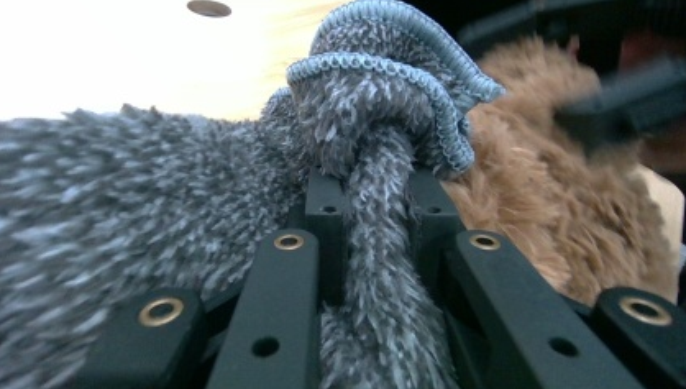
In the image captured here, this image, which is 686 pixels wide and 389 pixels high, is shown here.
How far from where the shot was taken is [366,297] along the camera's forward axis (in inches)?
3.03

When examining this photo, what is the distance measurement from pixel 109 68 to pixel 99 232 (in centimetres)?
27.1

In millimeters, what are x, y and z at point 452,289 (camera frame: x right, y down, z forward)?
(24, 21, 78)

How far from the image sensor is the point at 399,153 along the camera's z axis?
9.8 cm

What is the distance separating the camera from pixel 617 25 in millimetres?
166

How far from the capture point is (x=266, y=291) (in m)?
0.061

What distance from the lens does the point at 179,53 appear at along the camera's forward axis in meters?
0.330

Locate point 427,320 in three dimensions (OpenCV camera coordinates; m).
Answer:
(0.018, 0.027, 0.076)

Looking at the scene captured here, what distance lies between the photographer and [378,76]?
97 millimetres

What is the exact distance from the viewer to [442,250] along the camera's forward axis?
8.2 cm

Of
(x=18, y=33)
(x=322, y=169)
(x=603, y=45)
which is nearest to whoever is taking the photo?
(x=322, y=169)

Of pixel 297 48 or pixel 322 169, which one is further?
pixel 297 48

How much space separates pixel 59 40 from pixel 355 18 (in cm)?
31.6

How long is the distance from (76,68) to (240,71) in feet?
0.418

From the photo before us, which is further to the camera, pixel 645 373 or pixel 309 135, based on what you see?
pixel 309 135

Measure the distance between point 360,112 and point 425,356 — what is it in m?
0.060

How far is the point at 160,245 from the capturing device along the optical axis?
89mm
